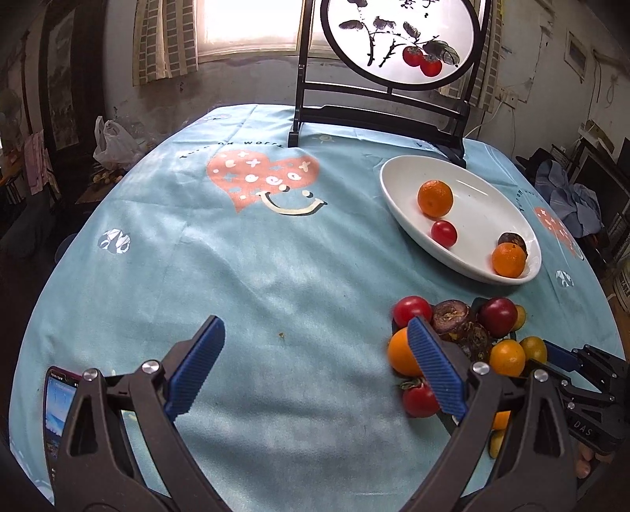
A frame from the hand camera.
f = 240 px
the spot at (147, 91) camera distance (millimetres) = 811
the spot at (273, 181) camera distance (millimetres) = 298
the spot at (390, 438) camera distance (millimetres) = 120
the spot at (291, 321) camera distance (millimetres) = 177
